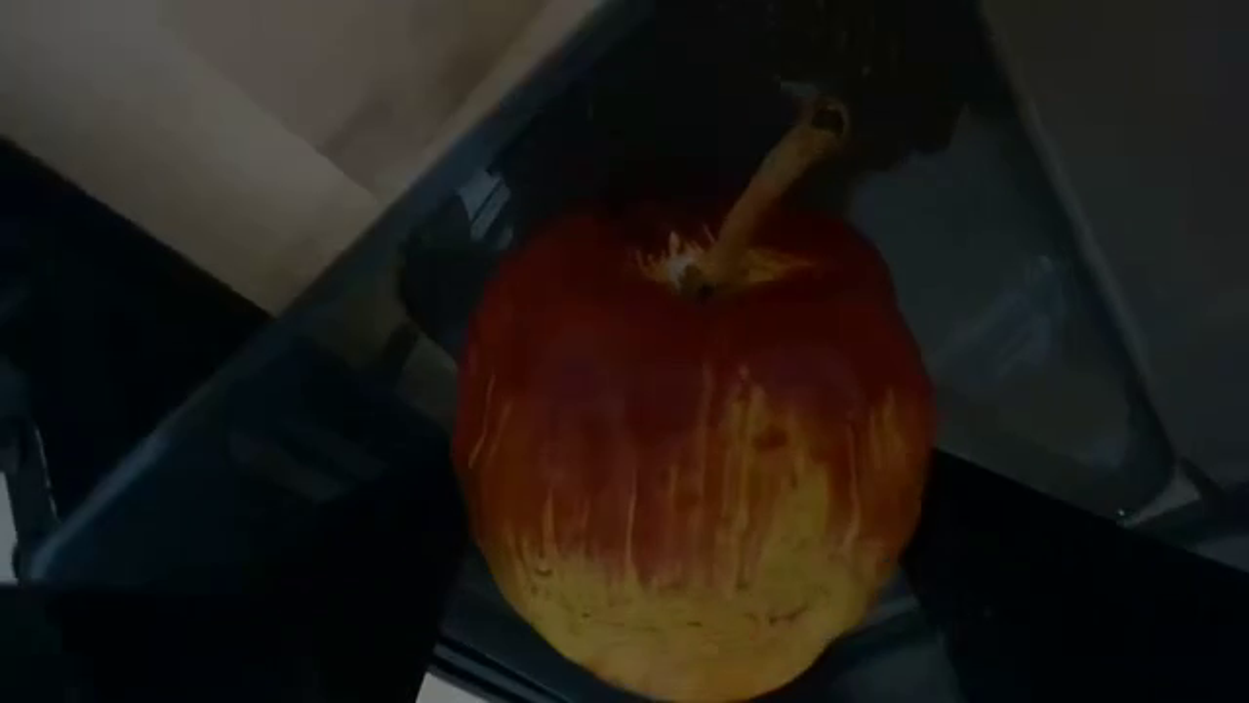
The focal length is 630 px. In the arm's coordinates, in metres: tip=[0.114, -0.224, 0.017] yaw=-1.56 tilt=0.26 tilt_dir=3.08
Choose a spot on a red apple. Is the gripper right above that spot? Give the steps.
Red apple: at (693, 450)
Going straight down, the gripper lands at: (686, 467)
Offset right in the picture ≈ -0.002 m
Offset up in the picture ≈ 0.026 m
Picture right, in the arm's axes = (cos(yaw), sin(yaw)) = (cos(-1.56), sin(-1.56)) = (0.011, -1.000)
Picture up, in the arm's axes = (-sin(yaw), cos(yaw)) = (1.000, 0.011)
Move = offset right * picture right + offset up * picture up = -0.002 * (0.011, -1.000) + 0.026 * (1.000, 0.011) = (0.026, 0.002) m
Target = tip + move = (0.114, -0.224) + (0.026, 0.002) = (0.140, -0.222) m
Distance to move = sqrt(0.026^2 + 0.002^2) = 0.026 m
Lined up (within 0.02 m)? 0.026 >= 0.02, so no
